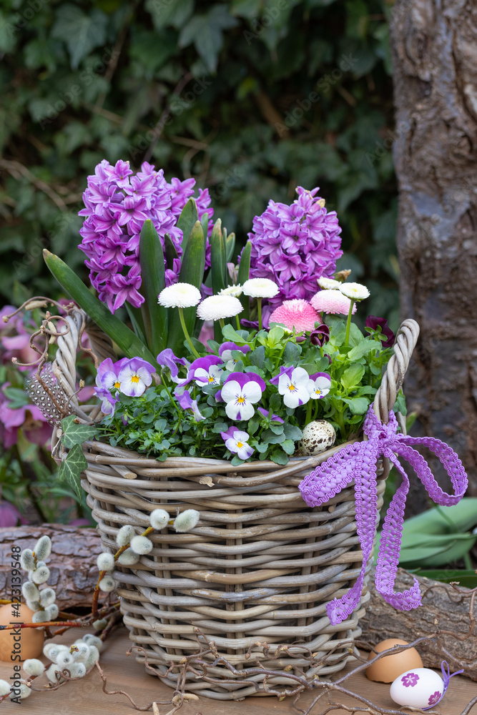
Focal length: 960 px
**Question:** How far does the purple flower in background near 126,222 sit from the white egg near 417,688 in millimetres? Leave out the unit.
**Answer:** 459

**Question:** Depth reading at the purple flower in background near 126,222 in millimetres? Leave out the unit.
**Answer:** 829

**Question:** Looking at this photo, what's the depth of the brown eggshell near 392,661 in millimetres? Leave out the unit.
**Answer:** 835

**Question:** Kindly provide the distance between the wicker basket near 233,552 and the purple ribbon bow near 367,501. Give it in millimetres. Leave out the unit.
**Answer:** 113

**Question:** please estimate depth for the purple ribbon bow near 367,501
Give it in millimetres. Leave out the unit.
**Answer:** 754

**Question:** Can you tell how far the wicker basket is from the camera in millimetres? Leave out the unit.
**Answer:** 759

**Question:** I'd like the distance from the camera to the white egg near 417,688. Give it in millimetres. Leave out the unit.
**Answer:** 784

